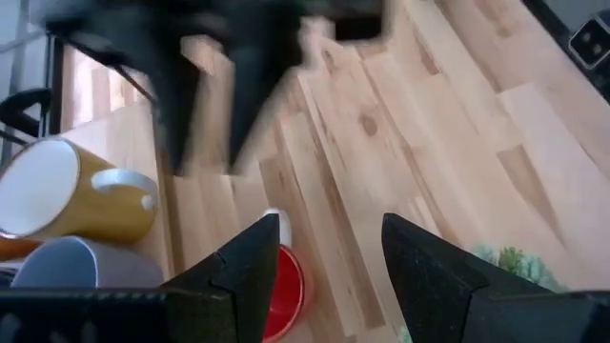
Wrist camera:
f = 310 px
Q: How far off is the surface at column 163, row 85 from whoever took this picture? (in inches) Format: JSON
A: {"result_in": 6.0}
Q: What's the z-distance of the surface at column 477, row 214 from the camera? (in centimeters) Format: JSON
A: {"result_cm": 33.2}
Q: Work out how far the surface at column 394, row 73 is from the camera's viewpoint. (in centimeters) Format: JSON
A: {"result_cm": 41.6}
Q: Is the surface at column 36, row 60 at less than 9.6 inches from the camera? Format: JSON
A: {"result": false}
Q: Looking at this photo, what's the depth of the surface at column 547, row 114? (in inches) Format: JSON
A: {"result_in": 13.9}
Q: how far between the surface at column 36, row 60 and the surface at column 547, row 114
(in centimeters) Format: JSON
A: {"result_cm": 82.8}
